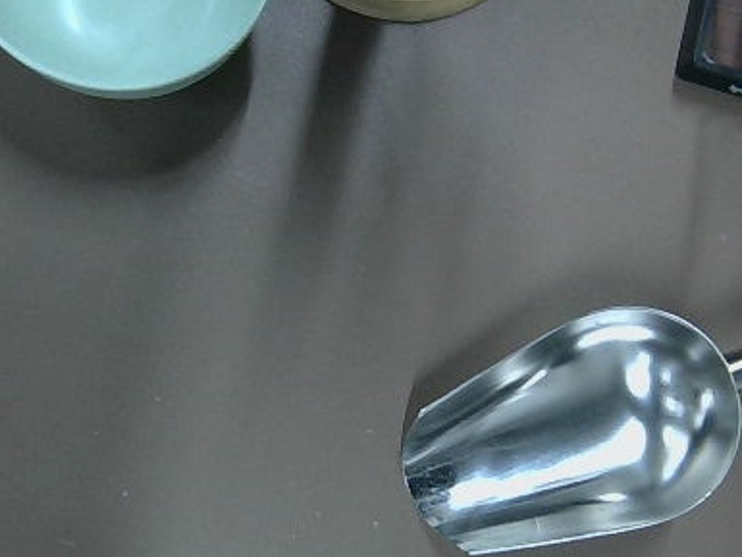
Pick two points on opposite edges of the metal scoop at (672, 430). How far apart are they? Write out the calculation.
Physical span ~ 9.1 cm
Endpoints: (645, 309), (690, 508)
Span in pixels = sqrt((690 - 645)**2 + (508 - 309)**2) = 204 px
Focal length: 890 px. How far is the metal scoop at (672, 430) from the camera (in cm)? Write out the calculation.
Distance from the camera = focal length * physical span / span in pixels = 890 * 9.1 / 204 = 39.7 cm
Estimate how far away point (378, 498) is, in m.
0.41
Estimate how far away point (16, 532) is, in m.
0.39
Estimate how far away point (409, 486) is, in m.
0.41
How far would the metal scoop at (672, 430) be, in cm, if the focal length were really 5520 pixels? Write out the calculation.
Distance from the camera = focal length * physical span / span in pixels = 5520 * 9.1 / 204 = 246.2 cm
